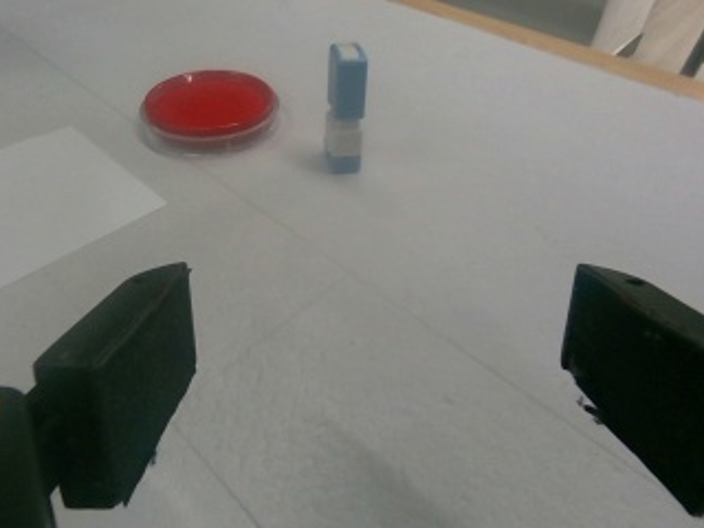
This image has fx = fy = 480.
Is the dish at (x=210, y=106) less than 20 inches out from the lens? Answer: yes
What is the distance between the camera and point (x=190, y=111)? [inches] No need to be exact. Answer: 11
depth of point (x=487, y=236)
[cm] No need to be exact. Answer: 23
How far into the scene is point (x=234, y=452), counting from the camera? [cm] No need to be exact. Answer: 15
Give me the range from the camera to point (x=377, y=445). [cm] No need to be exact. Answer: 15
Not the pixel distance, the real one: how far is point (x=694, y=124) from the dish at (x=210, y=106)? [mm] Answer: 312
